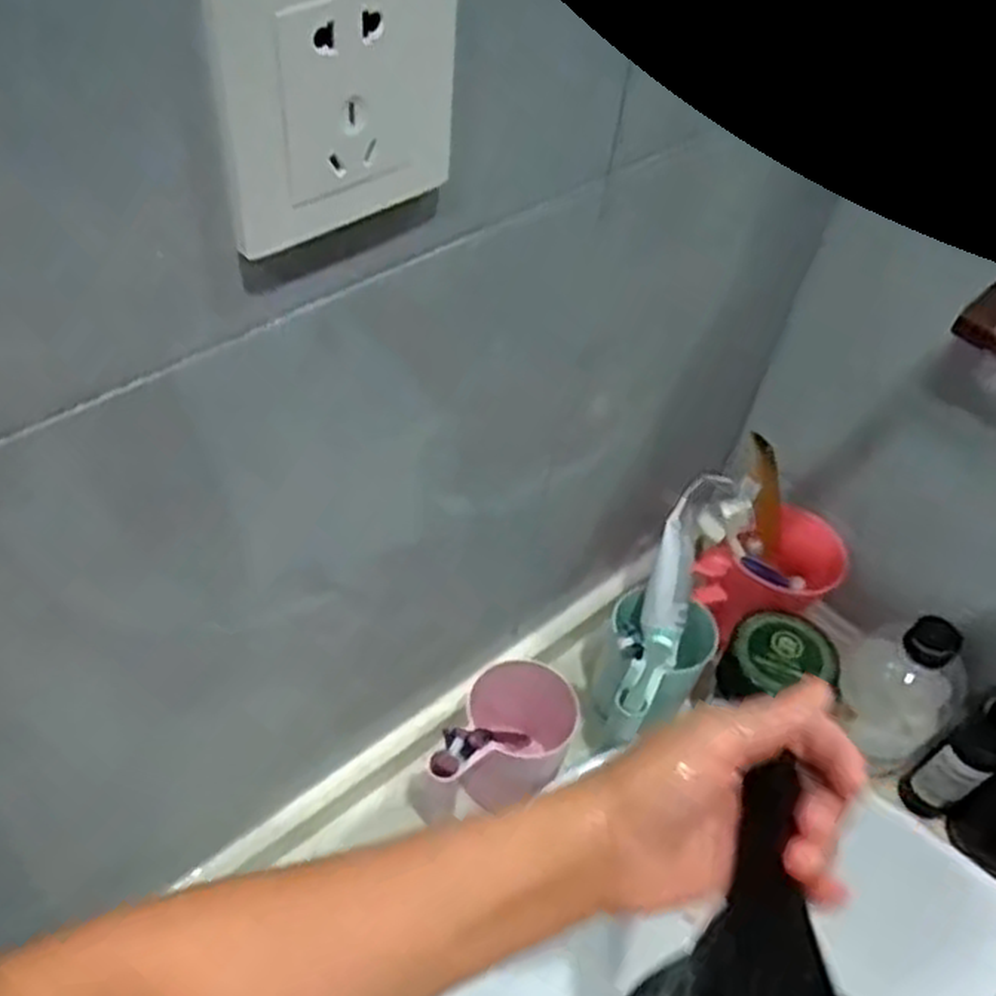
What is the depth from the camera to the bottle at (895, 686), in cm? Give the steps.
Edges: (888, 627), (888, 777)
Actual span parallel to the image plane ≈ 10.6 cm
Span in pixels = 777 - 627 = 150 px
Focal length ≈ 920 px
Depth = focal length · actual span / span in pixels = 920 · 10.6 / 150 = 65.0 cm
